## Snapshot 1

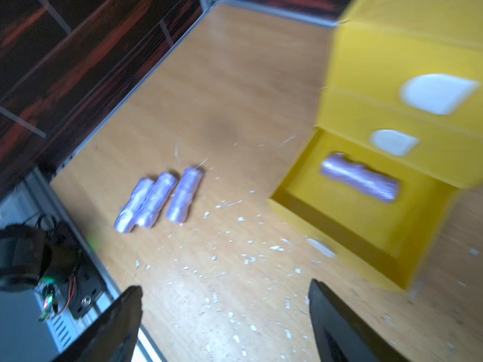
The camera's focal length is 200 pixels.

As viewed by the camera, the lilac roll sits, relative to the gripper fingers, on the right.
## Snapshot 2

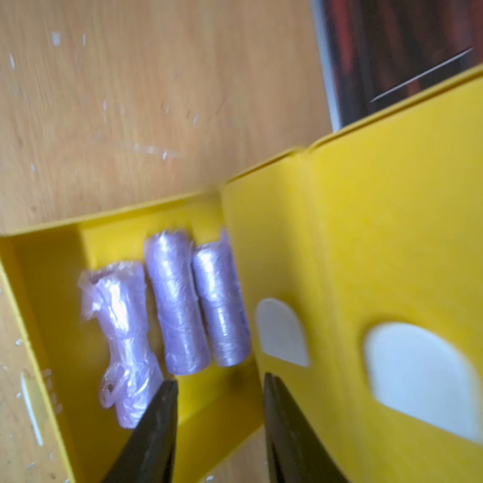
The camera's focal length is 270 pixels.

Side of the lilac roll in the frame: left.
